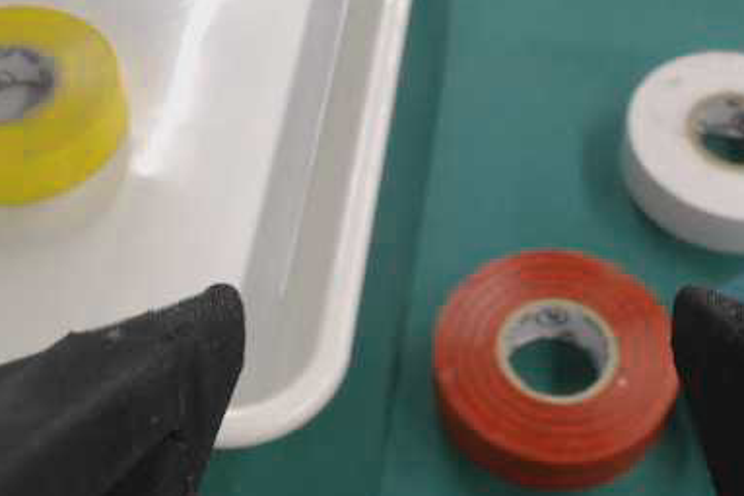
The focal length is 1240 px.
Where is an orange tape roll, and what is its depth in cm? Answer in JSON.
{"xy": [533, 438], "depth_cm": 34.9}
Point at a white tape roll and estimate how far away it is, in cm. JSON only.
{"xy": [737, 152], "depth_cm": 43.9}
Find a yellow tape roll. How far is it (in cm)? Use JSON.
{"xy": [6, 100], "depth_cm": 42.8}
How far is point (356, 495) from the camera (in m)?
0.357
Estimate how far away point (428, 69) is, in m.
0.456
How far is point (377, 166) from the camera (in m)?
0.378
